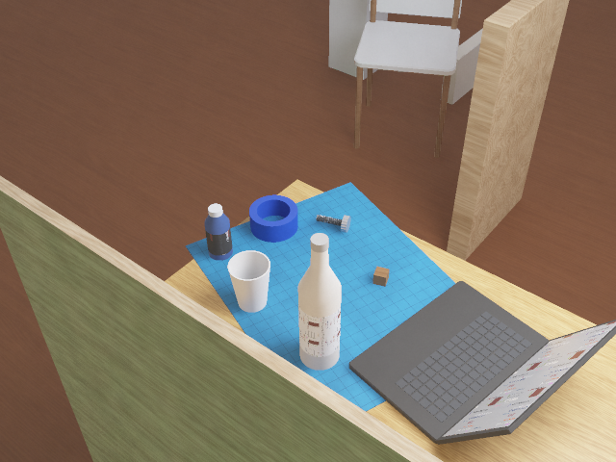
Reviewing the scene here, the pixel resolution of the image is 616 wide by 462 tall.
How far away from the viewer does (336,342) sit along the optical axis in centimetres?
132.3

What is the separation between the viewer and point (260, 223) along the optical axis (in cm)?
159.5

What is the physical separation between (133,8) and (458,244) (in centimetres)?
287.6

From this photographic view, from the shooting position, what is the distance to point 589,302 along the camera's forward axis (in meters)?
2.674

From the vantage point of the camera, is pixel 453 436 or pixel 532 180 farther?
pixel 532 180

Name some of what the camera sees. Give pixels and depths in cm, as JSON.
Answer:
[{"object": "bolt", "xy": [336, 221], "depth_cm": 163.5}, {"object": "cup", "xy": [250, 290], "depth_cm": 140.7}]

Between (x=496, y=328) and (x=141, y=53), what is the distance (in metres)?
3.276

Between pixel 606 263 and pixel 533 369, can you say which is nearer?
pixel 533 369

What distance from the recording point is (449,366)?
134.2 centimetres

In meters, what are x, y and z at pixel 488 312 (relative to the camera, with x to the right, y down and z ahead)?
(0.362, 0.163, 1.441)

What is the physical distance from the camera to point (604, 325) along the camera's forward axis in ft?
4.069

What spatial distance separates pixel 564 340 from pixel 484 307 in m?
0.182

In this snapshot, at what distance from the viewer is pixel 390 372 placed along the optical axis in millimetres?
1333

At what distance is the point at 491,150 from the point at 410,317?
4.158ft

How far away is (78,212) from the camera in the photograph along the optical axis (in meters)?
3.094

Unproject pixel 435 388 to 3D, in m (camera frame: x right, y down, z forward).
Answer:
(0.232, 0.286, 1.307)

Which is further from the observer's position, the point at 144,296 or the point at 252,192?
the point at 252,192

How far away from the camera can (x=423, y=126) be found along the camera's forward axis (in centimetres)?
355.5
